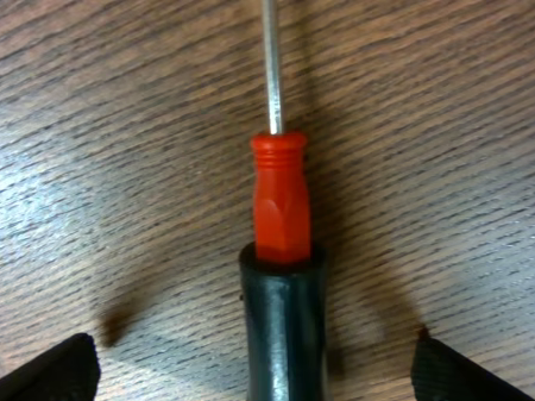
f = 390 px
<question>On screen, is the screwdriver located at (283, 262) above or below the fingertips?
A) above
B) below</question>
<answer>A</answer>
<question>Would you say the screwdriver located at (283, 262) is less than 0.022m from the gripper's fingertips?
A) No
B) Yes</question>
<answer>A</answer>
